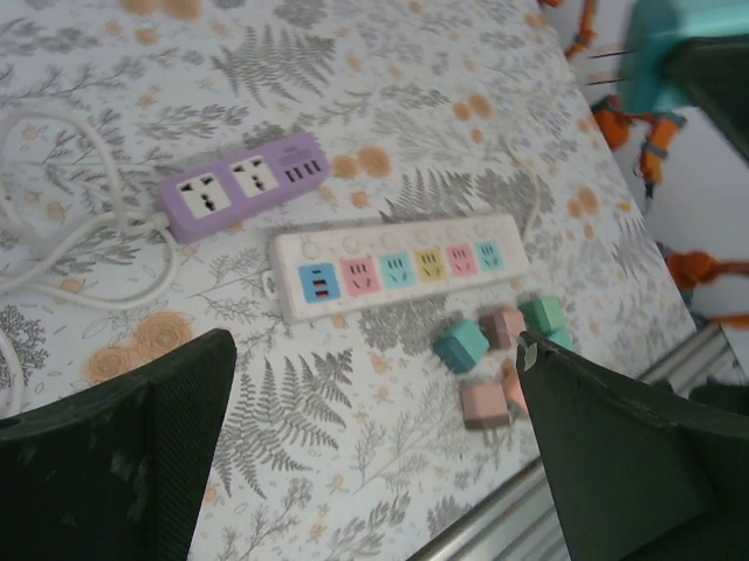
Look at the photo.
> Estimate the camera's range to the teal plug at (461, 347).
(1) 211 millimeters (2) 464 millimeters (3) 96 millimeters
2
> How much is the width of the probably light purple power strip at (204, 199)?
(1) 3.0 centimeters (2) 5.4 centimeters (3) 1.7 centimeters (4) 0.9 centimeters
2
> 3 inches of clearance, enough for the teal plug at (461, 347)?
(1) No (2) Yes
2
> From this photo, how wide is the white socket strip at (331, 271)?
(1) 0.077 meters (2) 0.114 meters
1
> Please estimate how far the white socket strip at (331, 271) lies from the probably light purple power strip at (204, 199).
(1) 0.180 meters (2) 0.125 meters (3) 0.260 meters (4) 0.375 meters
2
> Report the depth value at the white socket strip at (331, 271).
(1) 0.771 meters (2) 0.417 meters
2
